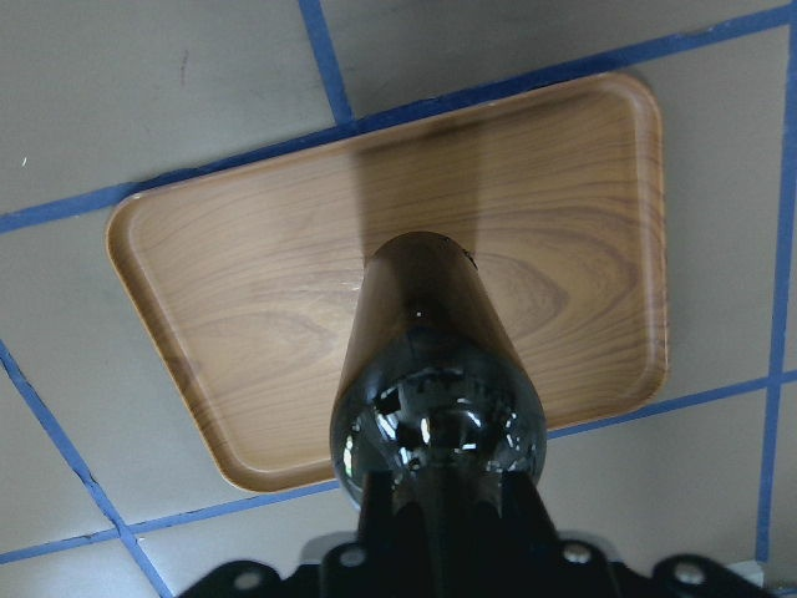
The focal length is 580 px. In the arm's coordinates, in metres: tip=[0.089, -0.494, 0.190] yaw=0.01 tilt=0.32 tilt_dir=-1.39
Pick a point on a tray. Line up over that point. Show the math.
Tray: pixel (237, 262)
Where the gripper would land: (403, 256)
Error right in the picture ≈ -0.098 m
Error up in the picture ≈ 0.002 m
Picture right, in the arm's axes = (cos(yaw), sin(yaw)) = (cos(0.01), sin(0.01)) = (1.000, 0.010)
Picture up, in the arm's axes = (-sin(yaw), cos(yaw)) = (-0.010, 1.000)
Move = error right * picture right + error up * picture up = -0.098 * (1.000, 0.010) + 0.002 * (-0.010, 1.000) = (-0.098, 0.001) m
Goal = tip + move = (0.089, -0.494) + (-0.098, 0.001) = (-0.009, -0.493) m
Distance to move = sqrt((-0.098)^2 + 0.001^2) = 0.098 m
Lined up before moving (within 0.02 m)? 0.098 >= 0.02, so no
